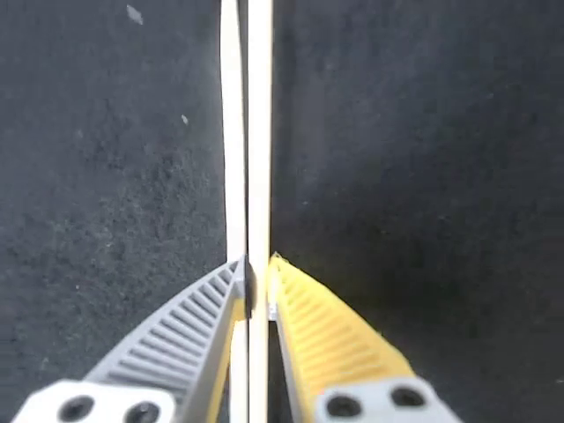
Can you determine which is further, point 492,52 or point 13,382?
point 13,382

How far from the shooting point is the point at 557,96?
0.338ft

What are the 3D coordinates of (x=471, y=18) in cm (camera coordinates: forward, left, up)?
(10.0, -5.0, 4.7)

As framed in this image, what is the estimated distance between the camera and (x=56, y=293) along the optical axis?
0.439ft

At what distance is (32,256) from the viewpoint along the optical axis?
13.1 cm

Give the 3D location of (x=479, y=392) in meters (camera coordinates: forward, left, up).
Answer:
(0.125, -0.065, -0.058)

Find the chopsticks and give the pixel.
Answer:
(257, 132)

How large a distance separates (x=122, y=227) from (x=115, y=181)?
1.5 cm

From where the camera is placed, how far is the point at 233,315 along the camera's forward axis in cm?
11.5

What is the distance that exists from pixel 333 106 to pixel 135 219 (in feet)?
0.228

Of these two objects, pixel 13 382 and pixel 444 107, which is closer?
pixel 444 107

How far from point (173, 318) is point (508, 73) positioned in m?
0.105

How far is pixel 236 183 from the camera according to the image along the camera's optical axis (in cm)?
12.1

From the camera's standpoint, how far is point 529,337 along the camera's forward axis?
0.120 m

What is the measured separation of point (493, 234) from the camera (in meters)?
0.113

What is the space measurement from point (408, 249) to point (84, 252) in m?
0.101

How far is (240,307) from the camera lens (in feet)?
0.387
